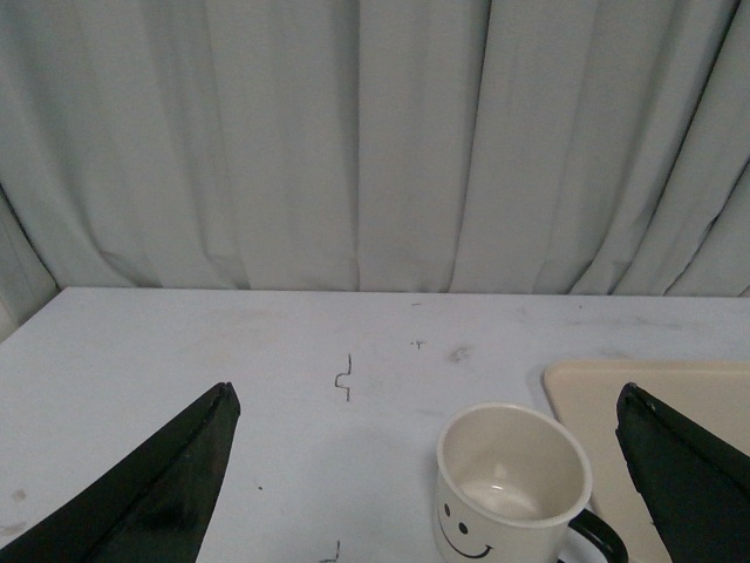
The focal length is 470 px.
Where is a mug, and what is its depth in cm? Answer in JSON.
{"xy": [509, 480], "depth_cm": 37.0}
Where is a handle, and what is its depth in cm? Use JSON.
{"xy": [598, 537], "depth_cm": 27.0}
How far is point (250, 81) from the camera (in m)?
0.446
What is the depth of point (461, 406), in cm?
44.6
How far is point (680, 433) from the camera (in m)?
0.082
